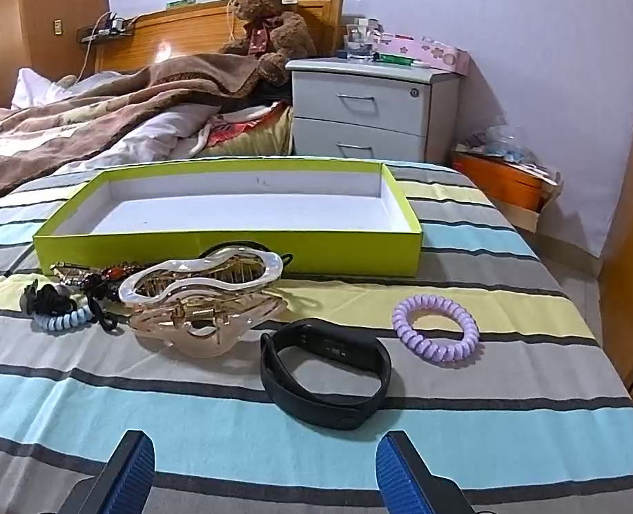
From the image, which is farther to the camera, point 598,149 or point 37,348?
point 598,149

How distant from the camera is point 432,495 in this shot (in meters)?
0.080

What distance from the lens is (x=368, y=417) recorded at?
0.179 meters

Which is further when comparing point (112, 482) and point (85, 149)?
point (85, 149)

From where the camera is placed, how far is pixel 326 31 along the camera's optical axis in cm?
136.2

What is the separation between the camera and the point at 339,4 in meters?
1.318

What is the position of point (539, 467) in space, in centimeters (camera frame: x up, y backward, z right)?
(-8.8, -15.6, 10.4)

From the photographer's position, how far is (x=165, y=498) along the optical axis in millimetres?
138

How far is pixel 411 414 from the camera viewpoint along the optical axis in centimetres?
18.3

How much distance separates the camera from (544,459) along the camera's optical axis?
0.522ft

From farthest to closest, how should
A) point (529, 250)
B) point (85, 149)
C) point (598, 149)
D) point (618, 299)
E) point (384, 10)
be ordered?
point (384, 10), point (598, 149), point (618, 299), point (85, 149), point (529, 250)

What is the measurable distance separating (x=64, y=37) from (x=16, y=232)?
2112mm

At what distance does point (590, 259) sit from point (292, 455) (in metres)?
1.517

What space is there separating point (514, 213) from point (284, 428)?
118.7 cm

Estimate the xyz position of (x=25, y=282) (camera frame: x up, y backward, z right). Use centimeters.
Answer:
(-1.1, -26.6, -21.8)

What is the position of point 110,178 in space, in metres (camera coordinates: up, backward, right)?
(0.086, -0.387, -0.202)

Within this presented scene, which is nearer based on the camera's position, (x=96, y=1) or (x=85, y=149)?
(x=85, y=149)

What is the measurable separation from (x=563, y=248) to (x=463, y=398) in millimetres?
1412

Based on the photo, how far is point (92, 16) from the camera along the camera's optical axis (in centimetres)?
186.0

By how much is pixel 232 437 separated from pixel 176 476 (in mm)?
30

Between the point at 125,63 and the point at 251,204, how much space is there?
2.037m

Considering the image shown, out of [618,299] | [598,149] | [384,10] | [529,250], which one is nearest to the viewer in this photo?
[529,250]

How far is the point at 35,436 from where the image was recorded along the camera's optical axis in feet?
0.502
